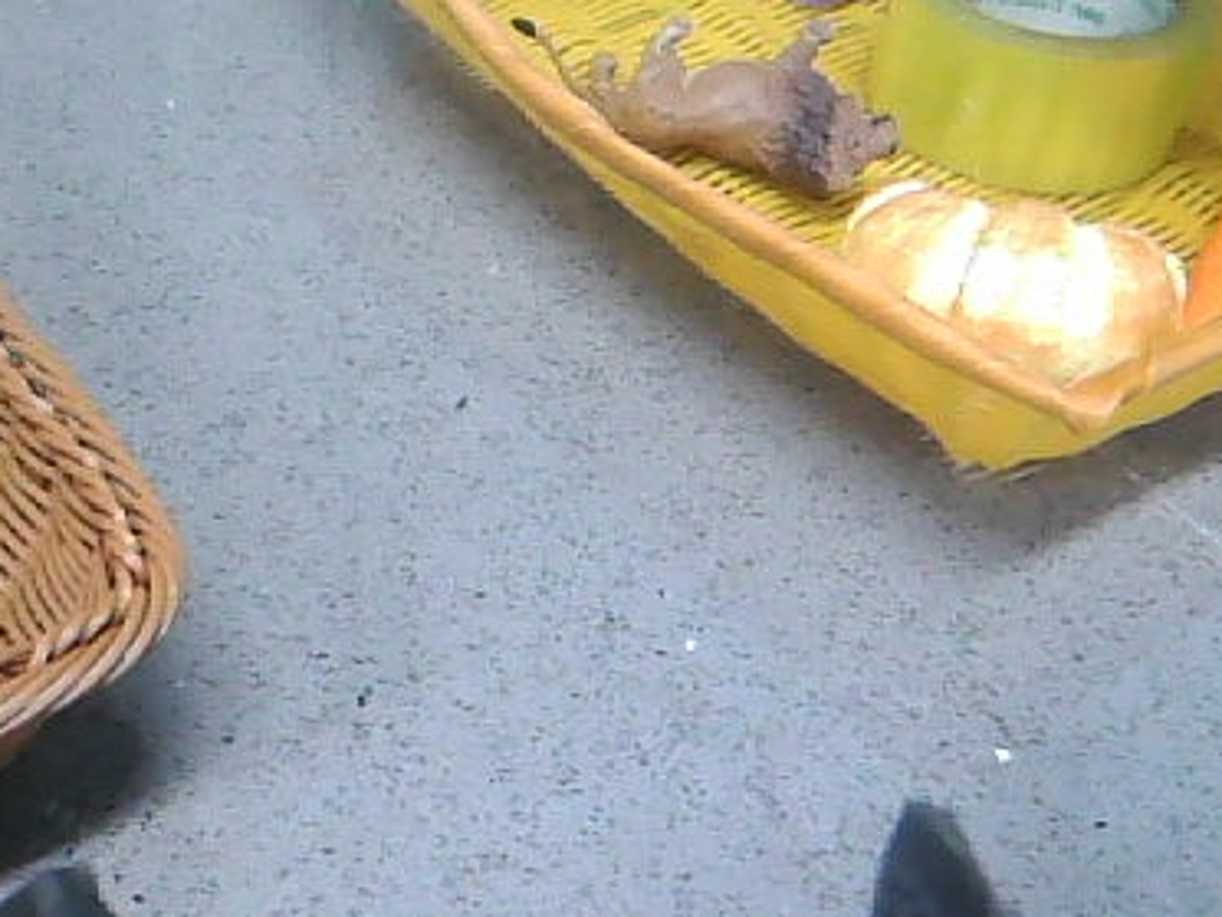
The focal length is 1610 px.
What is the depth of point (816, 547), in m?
0.436
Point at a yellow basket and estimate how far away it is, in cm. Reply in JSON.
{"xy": [757, 241], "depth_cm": 41.7}
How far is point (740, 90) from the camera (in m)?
0.530
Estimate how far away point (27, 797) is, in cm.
36.2
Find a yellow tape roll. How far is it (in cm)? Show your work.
Pixel: (1042, 44)
Endpoints: (887, 6), (1188, 102)
Size in pixels = √((1188 - 887)² + (102 - 6)²) = 316 px
Physical size ≈ 10.4 cm
Depth = focal length × physical size / size in pixels = 1610 × 10.4 / 316 = 53.0 cm
